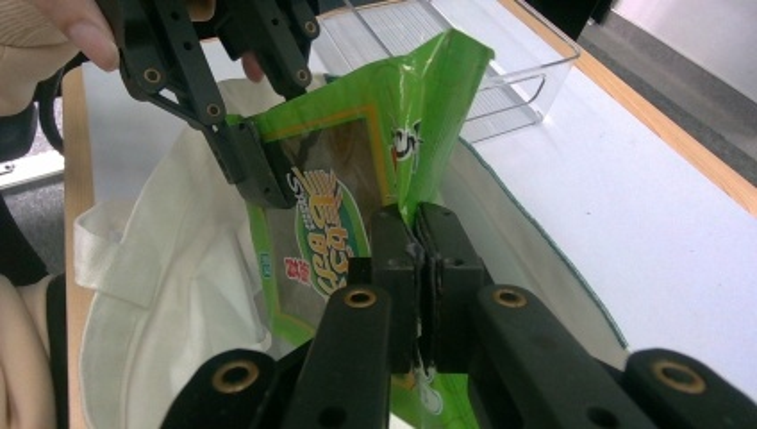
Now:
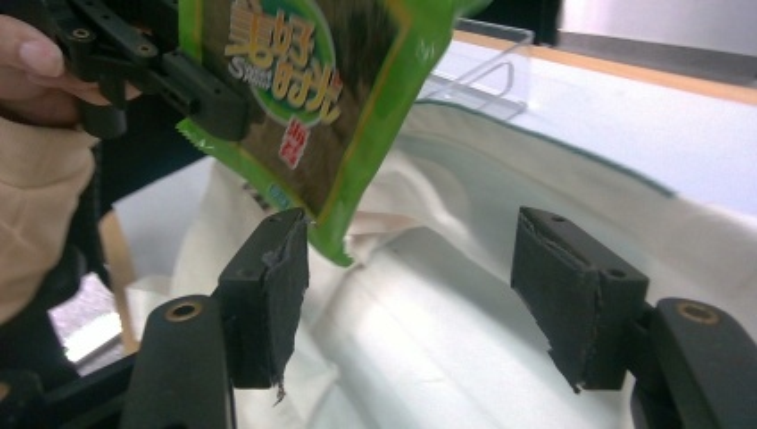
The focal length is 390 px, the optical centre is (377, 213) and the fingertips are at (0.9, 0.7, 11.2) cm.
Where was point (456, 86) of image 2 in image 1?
[499, 82]
